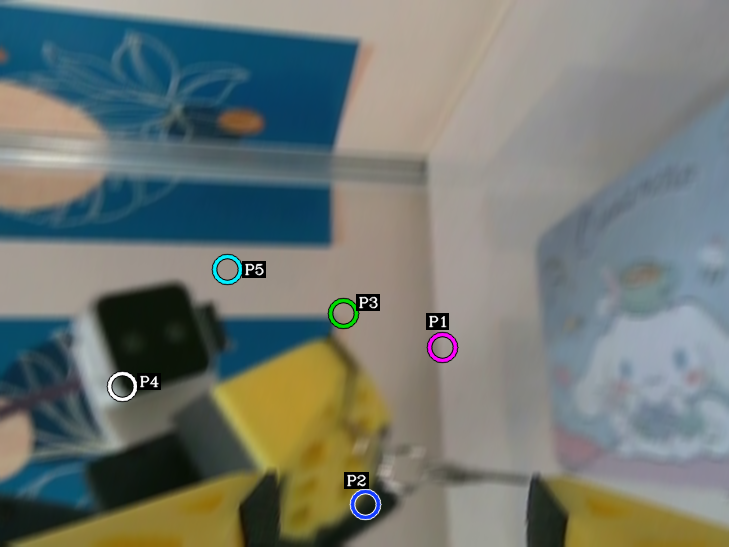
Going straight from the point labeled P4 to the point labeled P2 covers ten centimetres.
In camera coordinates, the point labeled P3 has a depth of eighty-five centimetres.
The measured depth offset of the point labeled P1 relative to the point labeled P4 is fifty-four centimetres.
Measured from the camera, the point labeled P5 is eighty-four centimetres away.
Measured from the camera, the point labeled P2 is twenty-one centimetres away.
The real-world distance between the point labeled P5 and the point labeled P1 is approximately thirty-three centimetres.
